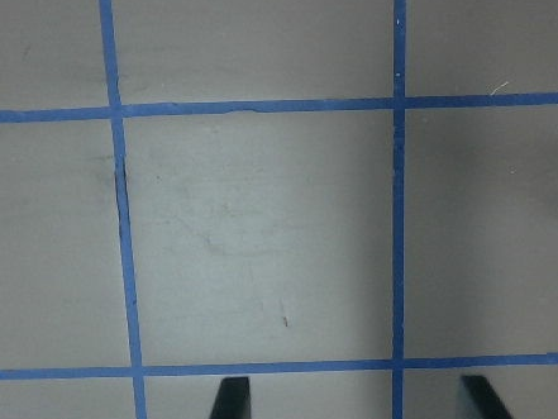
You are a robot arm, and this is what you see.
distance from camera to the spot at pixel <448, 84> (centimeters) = 48.6
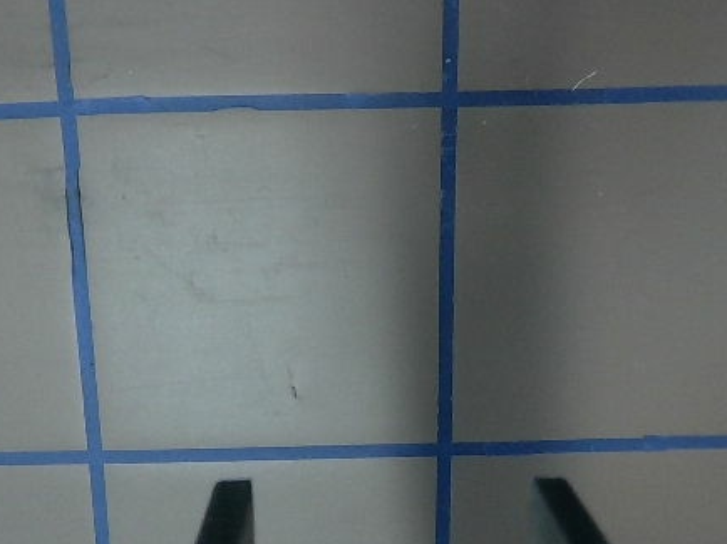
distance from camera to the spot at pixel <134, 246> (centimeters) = 50.0
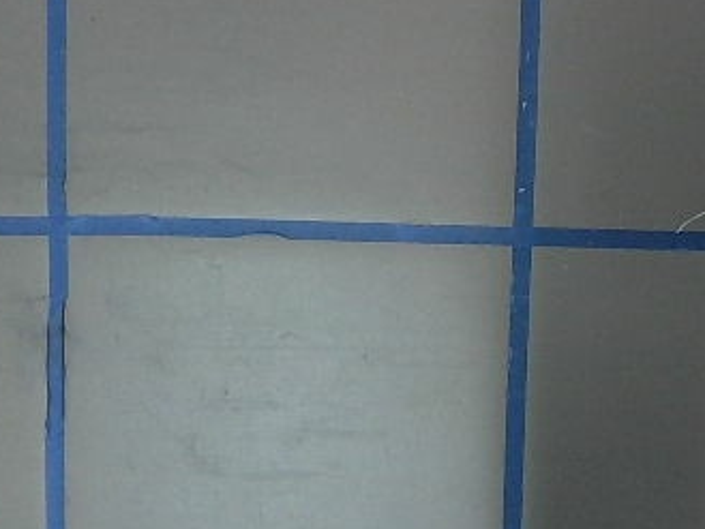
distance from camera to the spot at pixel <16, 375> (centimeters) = 53.6
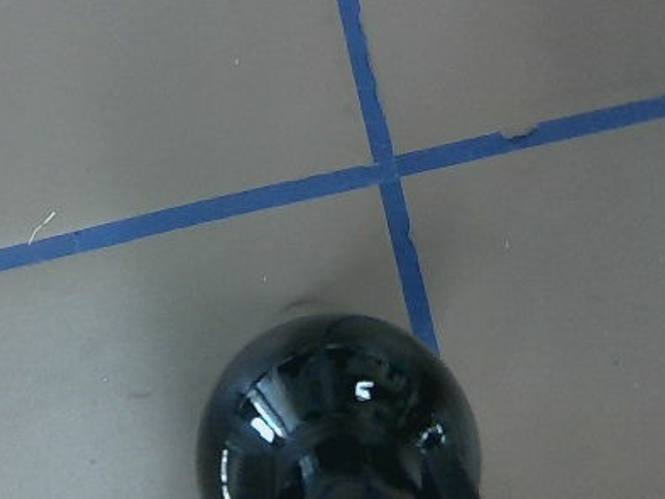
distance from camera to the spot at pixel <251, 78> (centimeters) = 35.1
